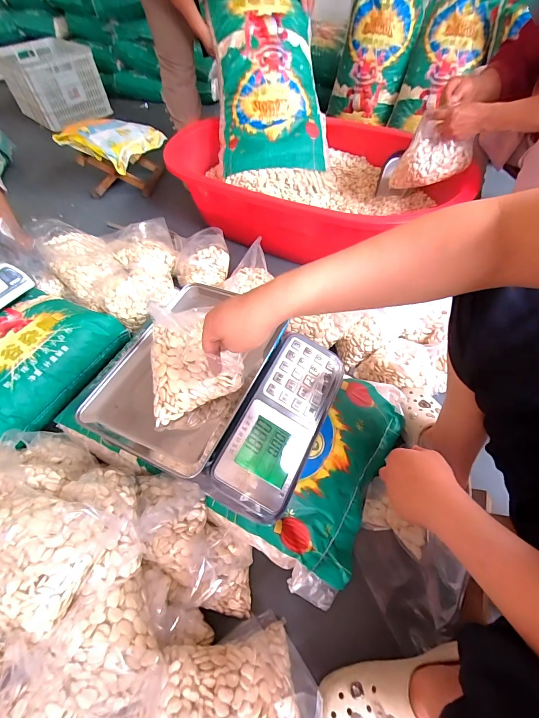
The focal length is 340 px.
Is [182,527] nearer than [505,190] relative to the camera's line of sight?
Yes

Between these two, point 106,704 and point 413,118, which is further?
point 413,118

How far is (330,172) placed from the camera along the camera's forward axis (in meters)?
1.137

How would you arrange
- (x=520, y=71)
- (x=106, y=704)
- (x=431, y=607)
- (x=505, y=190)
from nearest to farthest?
1. (x=106, y=704)
2. (x=431, y=607)
3. (x=520, y=71)
4. (x=505, y=190)

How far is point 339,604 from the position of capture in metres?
0.594

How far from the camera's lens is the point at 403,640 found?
55.0 centimetres

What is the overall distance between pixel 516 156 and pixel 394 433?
3.144 ft

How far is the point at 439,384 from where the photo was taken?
784mm

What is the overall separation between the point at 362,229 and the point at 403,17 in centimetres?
118.1

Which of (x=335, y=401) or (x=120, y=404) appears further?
(x=335, y=401)

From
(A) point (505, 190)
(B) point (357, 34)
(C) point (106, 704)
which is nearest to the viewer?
(C) point (106, 704)

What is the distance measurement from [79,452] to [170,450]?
12.03 inches

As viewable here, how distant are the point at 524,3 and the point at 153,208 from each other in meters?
1.536

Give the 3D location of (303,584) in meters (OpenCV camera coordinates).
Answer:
(0.053, 0.355, 0.526)

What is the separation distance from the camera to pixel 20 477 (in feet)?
1.841

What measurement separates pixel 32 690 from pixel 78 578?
113mm

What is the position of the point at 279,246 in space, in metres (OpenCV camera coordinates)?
(0.033, -0.356, 1.060)

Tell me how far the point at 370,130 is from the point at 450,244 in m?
1.116

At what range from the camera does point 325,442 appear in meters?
0.589

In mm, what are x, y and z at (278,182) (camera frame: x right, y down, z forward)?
(30, -572, 1085)

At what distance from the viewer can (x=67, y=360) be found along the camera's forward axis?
0.780 m

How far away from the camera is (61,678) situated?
40.2 cm

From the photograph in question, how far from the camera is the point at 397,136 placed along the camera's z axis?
110.8 centimetres
